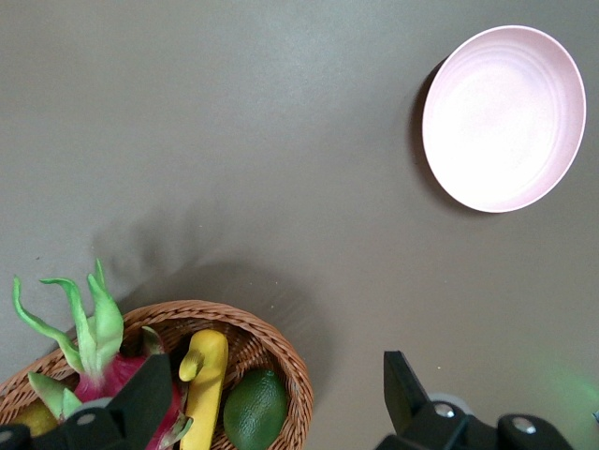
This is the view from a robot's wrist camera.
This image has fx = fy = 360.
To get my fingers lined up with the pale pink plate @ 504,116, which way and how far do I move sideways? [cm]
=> right 24.6
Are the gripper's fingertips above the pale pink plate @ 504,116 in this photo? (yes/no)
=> no
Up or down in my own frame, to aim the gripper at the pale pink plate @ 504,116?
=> up
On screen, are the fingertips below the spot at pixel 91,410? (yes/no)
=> no
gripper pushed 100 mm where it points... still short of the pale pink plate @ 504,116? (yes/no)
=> yes
